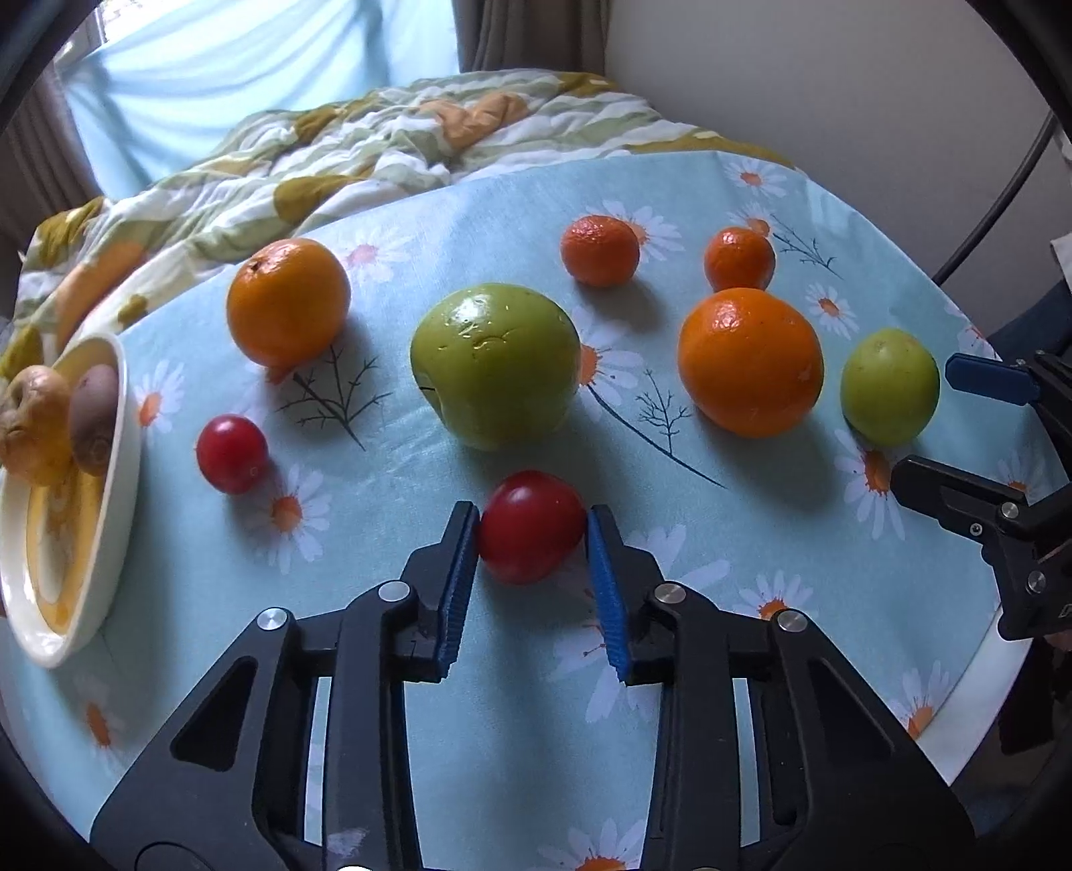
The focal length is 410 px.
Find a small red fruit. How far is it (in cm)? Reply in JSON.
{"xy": [530, 526], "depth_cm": 11.2}
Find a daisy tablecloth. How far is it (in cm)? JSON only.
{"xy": [509, 676], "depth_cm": 11.1}
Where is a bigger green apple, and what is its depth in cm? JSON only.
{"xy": [494, 372], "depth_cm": 11.1}
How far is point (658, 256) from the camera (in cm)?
20.2
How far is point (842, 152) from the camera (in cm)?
47.2
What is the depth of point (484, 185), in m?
0.236
